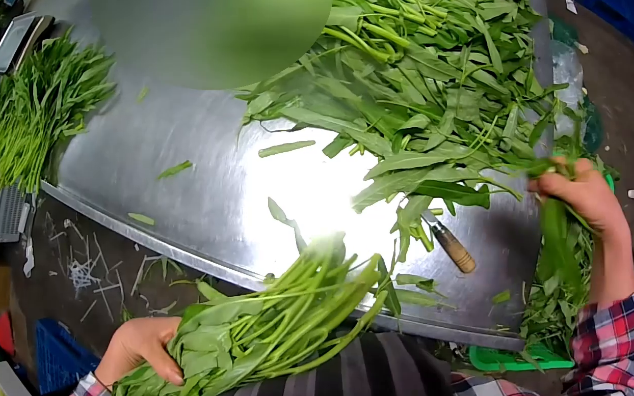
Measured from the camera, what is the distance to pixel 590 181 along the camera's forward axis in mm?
227

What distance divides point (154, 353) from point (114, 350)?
0.264 ft

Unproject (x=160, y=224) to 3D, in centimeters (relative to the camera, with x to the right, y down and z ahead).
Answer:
(-28.9, 4.9, 52.4)

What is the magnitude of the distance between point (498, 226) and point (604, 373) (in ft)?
1.01

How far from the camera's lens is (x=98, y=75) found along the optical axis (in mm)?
563

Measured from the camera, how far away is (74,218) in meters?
1.40

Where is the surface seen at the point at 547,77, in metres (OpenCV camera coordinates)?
(0.458, -0.243, 0.470)

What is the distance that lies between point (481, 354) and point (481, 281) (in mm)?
324

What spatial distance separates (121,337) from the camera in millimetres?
275

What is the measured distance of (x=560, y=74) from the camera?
2.435ft

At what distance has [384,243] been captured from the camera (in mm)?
474

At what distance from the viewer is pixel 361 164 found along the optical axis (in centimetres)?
49.7

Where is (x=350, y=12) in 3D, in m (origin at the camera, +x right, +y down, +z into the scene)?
(0.042, -0.257, 0.380)

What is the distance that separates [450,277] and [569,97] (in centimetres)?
79.0

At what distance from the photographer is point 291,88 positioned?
520 mm

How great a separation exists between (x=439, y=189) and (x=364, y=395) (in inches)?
13.52

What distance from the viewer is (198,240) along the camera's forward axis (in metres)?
0.51

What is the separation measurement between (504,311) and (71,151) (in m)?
0.96
